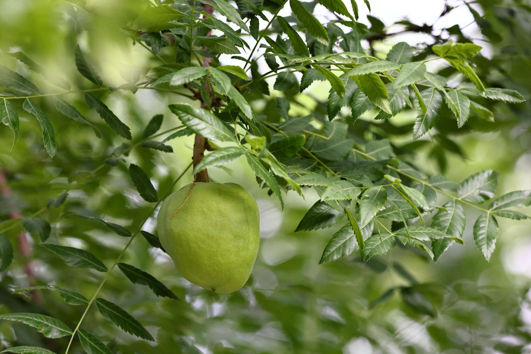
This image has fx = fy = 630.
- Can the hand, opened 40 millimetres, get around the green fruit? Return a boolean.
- False
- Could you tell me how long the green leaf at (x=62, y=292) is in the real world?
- Approximately 60 millimetres.
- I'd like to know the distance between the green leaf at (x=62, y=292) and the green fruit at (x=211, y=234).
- Approximately 135 millimetres.
